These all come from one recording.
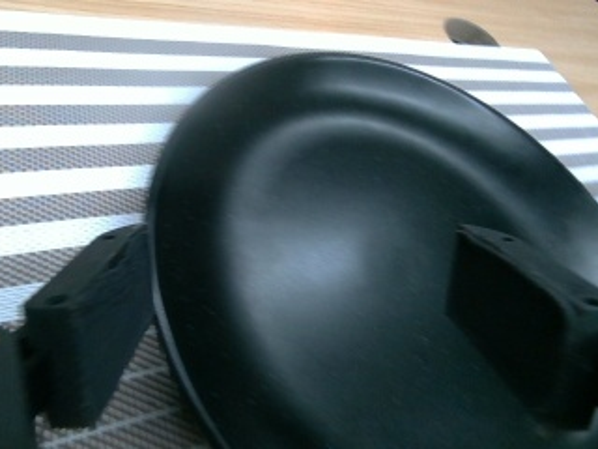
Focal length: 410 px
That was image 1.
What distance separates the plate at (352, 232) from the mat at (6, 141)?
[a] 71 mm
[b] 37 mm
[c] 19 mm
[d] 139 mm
[d]

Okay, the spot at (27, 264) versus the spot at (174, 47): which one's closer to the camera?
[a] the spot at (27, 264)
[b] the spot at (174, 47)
[a]

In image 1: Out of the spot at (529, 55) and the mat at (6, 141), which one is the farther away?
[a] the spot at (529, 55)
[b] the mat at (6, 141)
[a]

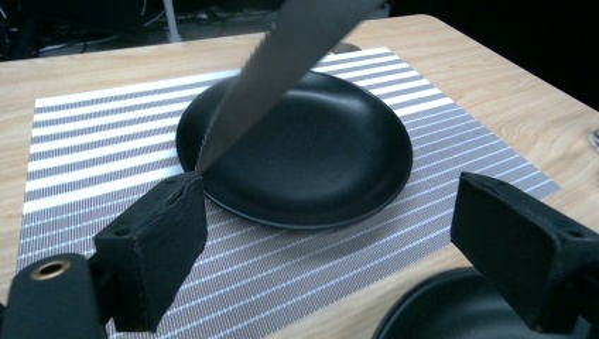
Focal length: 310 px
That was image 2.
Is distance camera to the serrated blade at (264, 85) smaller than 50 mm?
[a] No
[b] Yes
[a]

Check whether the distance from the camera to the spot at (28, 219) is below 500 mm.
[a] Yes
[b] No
[a]

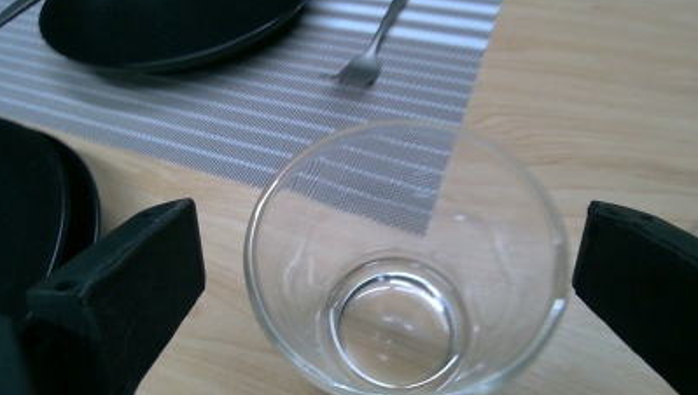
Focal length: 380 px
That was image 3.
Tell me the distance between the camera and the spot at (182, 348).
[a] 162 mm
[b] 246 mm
[a]

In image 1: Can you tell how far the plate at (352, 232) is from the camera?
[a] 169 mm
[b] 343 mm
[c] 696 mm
[a]

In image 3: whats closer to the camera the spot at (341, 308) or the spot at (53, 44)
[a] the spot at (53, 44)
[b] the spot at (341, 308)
[b]

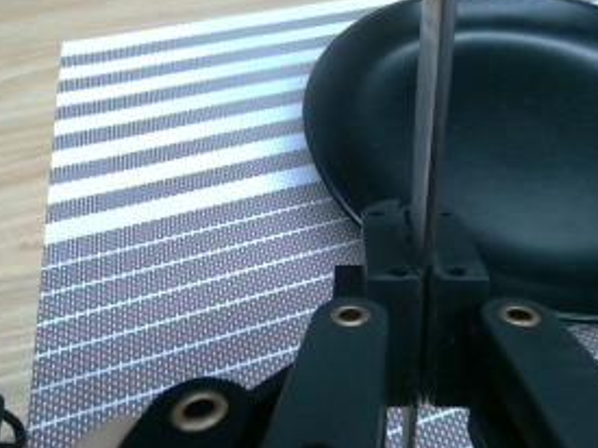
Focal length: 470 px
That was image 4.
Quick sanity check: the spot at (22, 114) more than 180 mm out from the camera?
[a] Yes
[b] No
[a]

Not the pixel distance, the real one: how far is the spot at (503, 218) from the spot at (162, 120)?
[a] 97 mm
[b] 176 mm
[b]

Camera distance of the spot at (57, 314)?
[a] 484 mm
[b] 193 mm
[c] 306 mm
[b]

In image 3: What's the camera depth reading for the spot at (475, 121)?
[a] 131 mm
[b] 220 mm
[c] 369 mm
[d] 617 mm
[b]

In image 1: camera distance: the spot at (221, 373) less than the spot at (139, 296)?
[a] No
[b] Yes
[a]

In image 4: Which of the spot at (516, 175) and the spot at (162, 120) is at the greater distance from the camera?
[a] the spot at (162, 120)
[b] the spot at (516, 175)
[a]

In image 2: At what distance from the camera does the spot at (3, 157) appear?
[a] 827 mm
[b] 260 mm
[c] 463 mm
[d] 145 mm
[b]

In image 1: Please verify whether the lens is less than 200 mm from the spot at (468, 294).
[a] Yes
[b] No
[a]

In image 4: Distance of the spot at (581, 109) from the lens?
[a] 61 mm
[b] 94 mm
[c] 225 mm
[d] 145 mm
[c]

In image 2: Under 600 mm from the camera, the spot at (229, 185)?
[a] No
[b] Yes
[b]

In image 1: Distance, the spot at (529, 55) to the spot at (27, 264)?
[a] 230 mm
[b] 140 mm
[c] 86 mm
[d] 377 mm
[d]

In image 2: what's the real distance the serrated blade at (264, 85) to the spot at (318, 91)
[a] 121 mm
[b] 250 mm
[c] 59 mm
[b]

